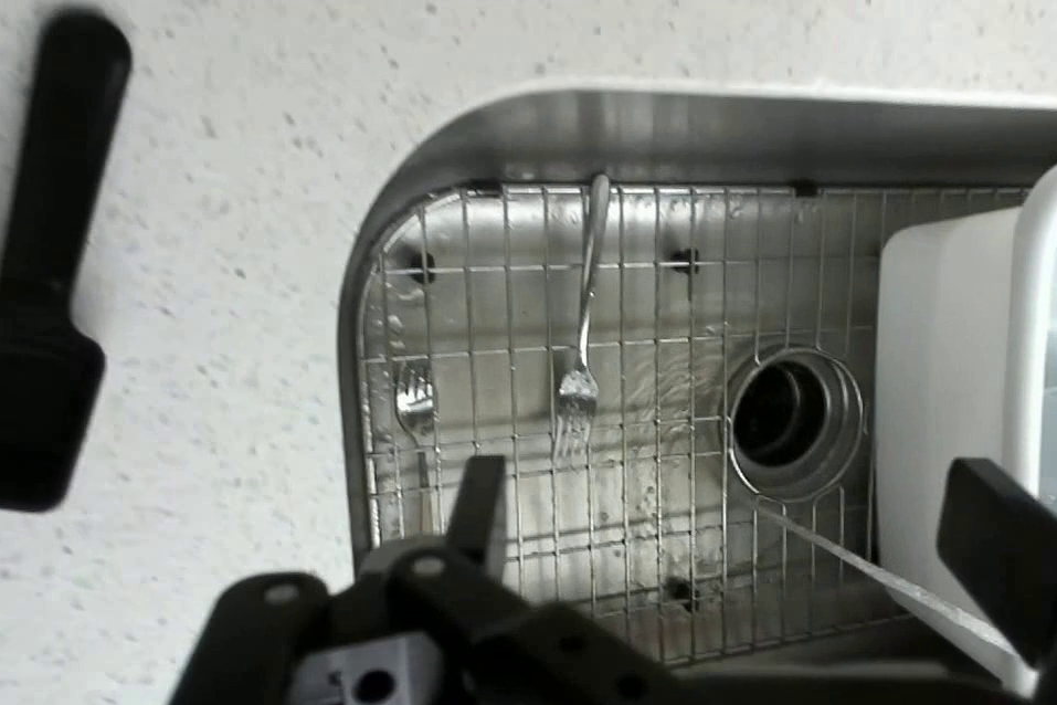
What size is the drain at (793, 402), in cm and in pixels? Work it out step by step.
Physical size ≈ 12.2 cm
Endpoints: (791, 349), (799, 499)
Size in pixels = √((799 − 791)² + (499 − 349)²) = 150 px
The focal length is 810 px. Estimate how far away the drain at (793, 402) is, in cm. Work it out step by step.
Depth = focal length × physical size ÷ size in pixels = 810 × 12.2 ÷ 150 = 65.9 cm
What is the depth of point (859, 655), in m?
0.661
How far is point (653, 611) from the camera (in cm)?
61.3
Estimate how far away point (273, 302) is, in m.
0.281
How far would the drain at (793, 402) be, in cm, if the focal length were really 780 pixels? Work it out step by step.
Depth = focal length × physical size ÷ size in pixels = 780 × 12.2 ÷ 150 = 63.4 cm
